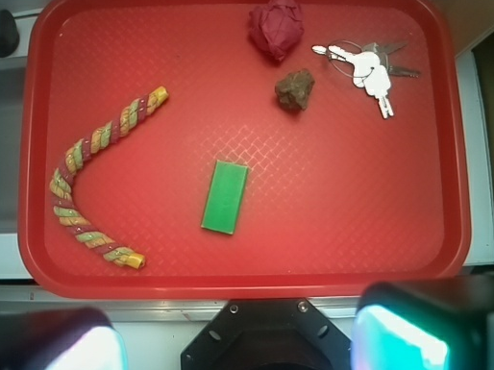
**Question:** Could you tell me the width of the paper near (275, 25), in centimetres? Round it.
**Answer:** 5 centimetres

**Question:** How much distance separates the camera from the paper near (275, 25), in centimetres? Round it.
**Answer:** 27 centimetres

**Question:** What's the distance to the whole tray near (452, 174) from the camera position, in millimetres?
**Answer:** 287 millimetres

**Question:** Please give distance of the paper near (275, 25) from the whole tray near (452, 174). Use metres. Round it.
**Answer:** 0.21 metres

